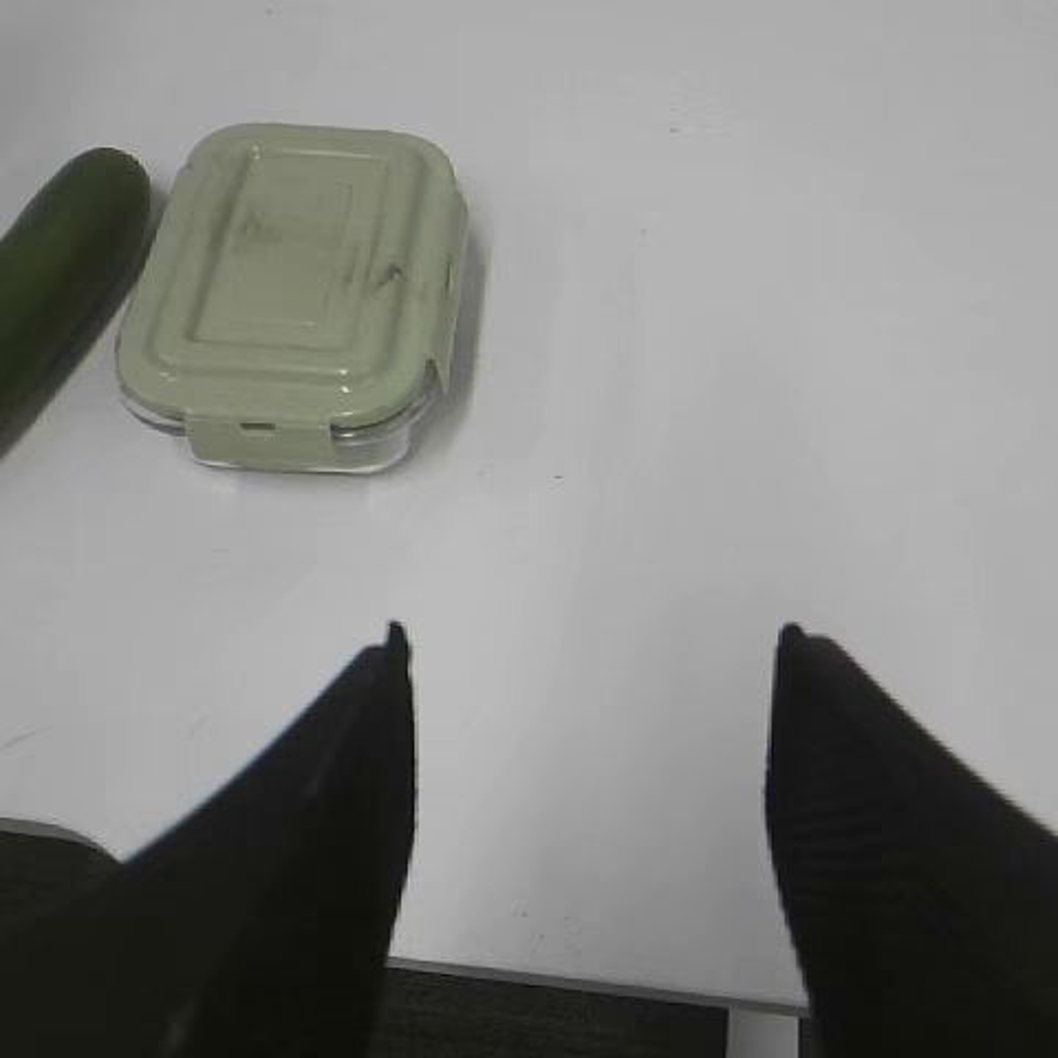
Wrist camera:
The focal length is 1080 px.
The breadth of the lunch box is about 106 mm.
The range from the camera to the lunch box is 363 mm.
